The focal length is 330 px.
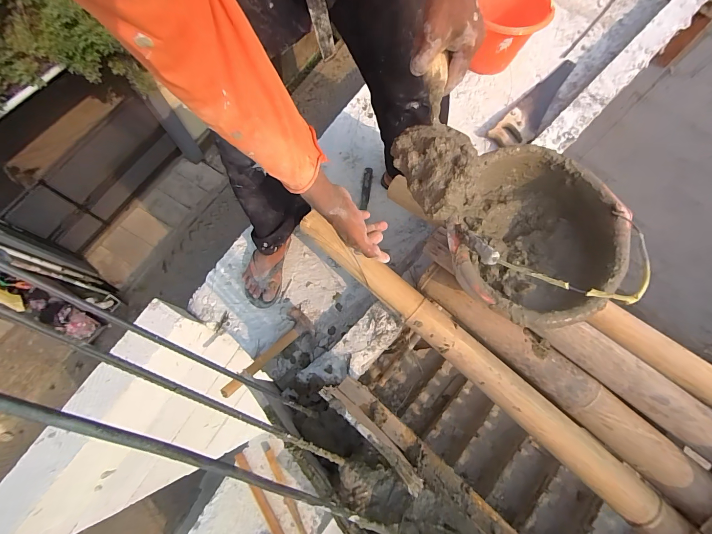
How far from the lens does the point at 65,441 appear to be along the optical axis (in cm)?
69.1

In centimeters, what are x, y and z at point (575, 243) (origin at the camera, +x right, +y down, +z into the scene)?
(37.1, -3.9, 55.3)

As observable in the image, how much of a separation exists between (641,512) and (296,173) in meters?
0.800

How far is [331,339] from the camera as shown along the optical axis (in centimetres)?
85.9

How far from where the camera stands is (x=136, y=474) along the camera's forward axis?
3.125 ft

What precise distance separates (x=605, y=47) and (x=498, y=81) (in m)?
0.465

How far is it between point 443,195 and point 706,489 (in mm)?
716

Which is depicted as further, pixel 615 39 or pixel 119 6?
pixel 615 39

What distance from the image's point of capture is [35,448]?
697 mm

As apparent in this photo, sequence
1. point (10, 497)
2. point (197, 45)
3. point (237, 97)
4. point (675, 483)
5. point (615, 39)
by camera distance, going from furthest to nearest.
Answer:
point (615, 39)
point (10, 497)
point (675, 483)
point (237, 97)
point (197, 45)

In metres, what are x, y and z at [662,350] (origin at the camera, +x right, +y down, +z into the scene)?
(0.584, 0.160, 0.624)

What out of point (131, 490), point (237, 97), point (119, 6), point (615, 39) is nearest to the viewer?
point (119, 6)

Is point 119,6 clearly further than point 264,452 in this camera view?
No

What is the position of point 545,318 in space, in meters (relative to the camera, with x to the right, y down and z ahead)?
(0.275, 0.075, 0.475)

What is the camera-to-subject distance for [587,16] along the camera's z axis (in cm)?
129.1

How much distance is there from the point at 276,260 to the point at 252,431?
55.20 inches

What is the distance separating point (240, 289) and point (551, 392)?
78.5 centimetres

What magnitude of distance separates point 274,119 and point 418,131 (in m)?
0.183

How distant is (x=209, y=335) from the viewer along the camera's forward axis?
92.0 centimetres

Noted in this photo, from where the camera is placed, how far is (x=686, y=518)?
1.872ft

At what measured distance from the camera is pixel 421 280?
775mm

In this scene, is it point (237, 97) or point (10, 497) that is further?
point (10, 497)

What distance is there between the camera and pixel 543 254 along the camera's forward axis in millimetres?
573
